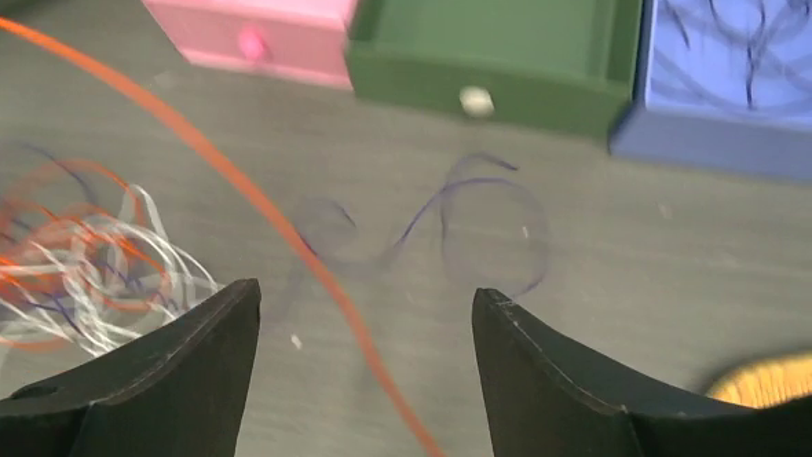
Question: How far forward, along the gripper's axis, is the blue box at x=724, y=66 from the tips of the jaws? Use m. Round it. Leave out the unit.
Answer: 0.26

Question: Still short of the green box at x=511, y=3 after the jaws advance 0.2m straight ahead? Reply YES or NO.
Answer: YES.

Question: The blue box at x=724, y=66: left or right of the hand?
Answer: right

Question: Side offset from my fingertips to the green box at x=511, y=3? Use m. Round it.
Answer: 0.11 to the right

